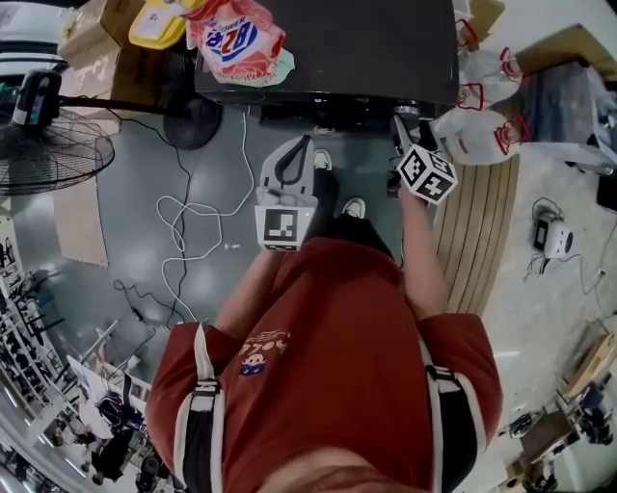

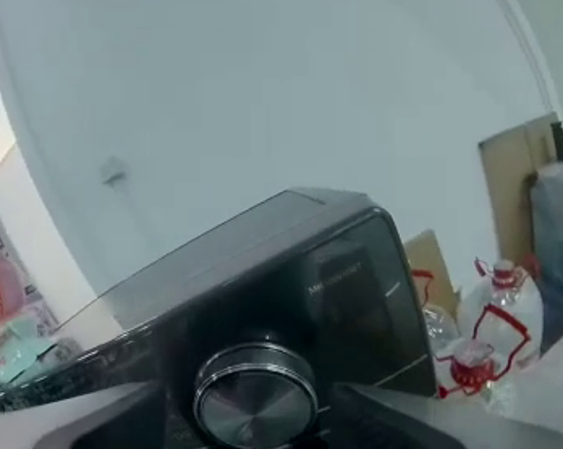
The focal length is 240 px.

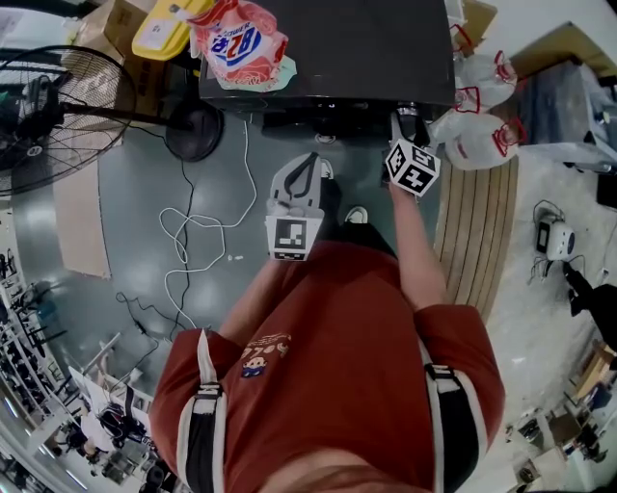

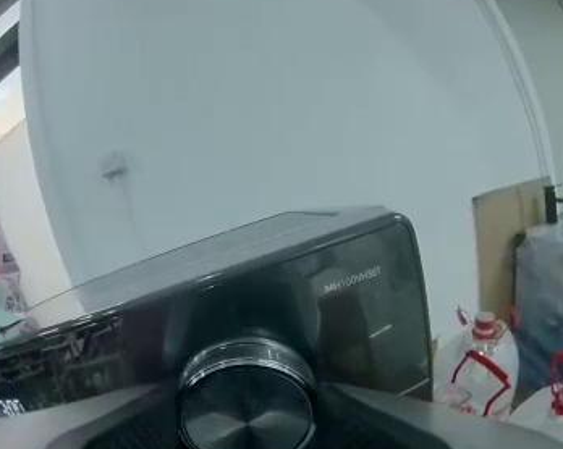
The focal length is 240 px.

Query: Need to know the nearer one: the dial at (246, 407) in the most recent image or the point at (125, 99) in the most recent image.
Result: The dial at (246, 407) in the most recent image, I think.
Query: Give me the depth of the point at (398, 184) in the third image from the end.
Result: 91.0cm.
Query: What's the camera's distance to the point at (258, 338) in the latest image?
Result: Somewhere near 9.6cm.
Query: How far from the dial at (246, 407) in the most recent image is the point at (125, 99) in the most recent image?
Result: Somewhere around 109.3cm.
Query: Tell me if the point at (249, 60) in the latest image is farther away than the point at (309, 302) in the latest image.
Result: yes
